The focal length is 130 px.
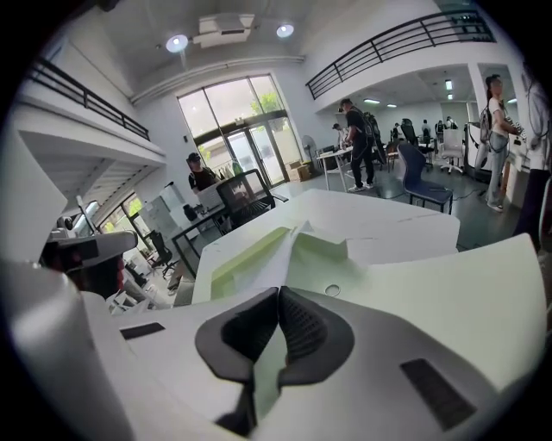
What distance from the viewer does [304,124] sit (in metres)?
4.841

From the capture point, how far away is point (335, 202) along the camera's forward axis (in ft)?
1.833

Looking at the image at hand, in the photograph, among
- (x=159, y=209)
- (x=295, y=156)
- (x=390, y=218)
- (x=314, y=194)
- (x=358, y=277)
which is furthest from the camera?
(x=295, y=156)

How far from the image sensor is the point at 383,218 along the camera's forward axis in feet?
1.176

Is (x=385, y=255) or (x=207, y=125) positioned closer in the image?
(x=385, y=255)

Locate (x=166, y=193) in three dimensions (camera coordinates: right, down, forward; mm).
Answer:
(-3636, -937, 3384)

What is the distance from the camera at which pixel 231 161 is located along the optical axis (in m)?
4.487

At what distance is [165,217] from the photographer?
3500 millimetres

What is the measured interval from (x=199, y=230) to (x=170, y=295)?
2.501m

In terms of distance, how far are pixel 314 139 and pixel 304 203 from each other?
5975mm

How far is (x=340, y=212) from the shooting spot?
0.484 metres

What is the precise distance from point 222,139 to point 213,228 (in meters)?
3.284

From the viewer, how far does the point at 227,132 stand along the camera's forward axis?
13.491 feet

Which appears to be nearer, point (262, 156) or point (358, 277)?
point (358, 277)

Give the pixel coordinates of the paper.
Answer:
[258,270]

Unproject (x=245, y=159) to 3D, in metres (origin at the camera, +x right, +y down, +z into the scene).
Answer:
(-1.317, -2.451, 4.731)

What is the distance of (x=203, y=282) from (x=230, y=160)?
5.054 meters

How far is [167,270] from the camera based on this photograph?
2840mm
